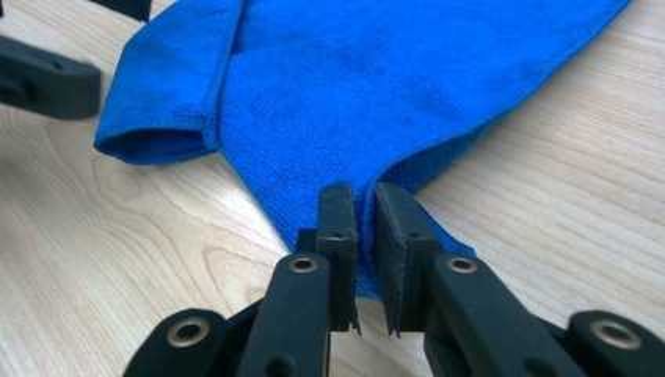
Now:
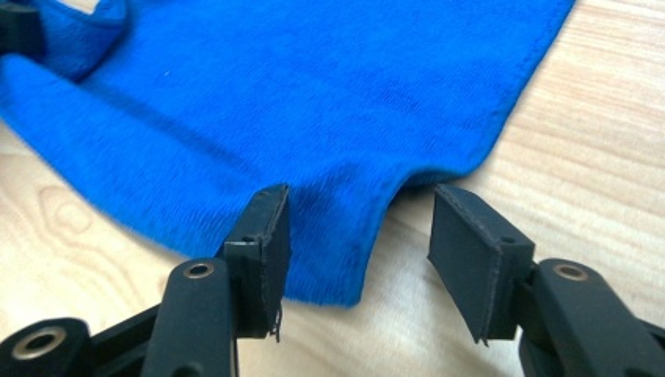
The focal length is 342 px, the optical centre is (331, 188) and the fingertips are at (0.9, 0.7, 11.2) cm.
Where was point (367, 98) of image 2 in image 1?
[410, 103]
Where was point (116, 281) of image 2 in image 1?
[162, 246]
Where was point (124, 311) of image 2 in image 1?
[168, 274]
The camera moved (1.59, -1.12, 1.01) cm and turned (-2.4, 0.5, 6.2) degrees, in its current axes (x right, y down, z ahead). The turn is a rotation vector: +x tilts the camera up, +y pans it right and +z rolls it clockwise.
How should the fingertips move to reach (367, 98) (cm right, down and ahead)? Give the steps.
Same point in image 1: (410, 103)
Lens distortion: small
With the camera's turn undone = (410, 103) rotated by (2.4, -0.5, -6.2) degrees = (397, 80)
Disparity in x = 397 - 367 = 30 px
Pixels from centre = 397 - 331 = 66 px
Depth = (focal length * move right - pixels from centre * move ahead) / disparity = (342 * 1.59 - 66 * 1.01) / 30 = (543.78 - 66.66) / 30 = 477.12 / 30 = 15.9 cm
Right of the camera = (x - centre x) * depth / focal length = (367 - 331) * 15.9 / 342 = 1.7 cm
Down from the camera = (y - centre y) * depth / focal length = (98 - 188) * 15.9 / 342 = -4.2 cm
Offset = (right, down, depth) - fingertips = (1.7, -4.2, 15.9) - (0.9, 0.7, 11.2) = (0.8, -4.9, 4.7) cm
Between the fingers? no
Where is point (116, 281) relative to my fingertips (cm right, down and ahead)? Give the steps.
Same point in image 1: (162, 246)
Lens distortion: small
With the camera's turn undone = (162, 246) rotated by (2.4, -0.5, -6.2) degrees = (166, 250)
Disparity in x = 166 - 116 = 50 px
Pixels from centre = 166 - 331 = -165 px
Depth = (focal length * move right - pixels from centre * move ahead) / disparity = (342 * 1.59 - (-165) * 1.01) / 50 = (543.78 - (-166.65)) / 50 = 710.43 / 50 = 14.2 cm
Right of the camera = (x - centre x) * depth / focal length = (116 - 331) * 14.2 / 342 = -8.9 cm
Down from the camera = (y - centre y) * depth / focal length = (281 - 188) * 14.2 / 342 = 3.9 cm
Offset = (right, down, depth) - fingertips = (-8.9, 3.9, 14.2) - (0.9, 0.7, 11.2) = (-9.8, 3.2, 3.0) cm
Between the fingers? no
